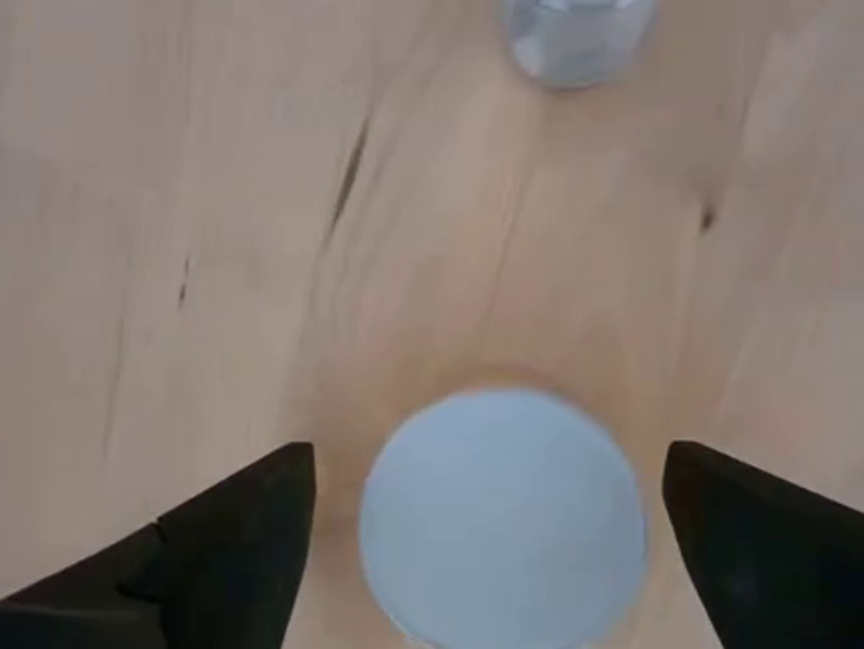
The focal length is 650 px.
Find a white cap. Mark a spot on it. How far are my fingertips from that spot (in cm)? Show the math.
Where the fingertips would meet: at (483, 477), depth: about 11.0 cm
White cap: at (506, 522), depth: about 9.8 cm
Ahead = object depth - fingertip depth = 9.8 - 11.0 = -1.2 cm
Right of the fingertips: about 0.2 cm
Down from the fingertips: about 0.5 cm
Distance = sqrt(ahead^2 + right^2 + down^2) = sqrt((-1.2)^2 + 0.2^2 + 0.5^2) = 1.3 cm
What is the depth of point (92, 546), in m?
0.173
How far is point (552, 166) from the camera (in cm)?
15.6
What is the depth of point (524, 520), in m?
0.097
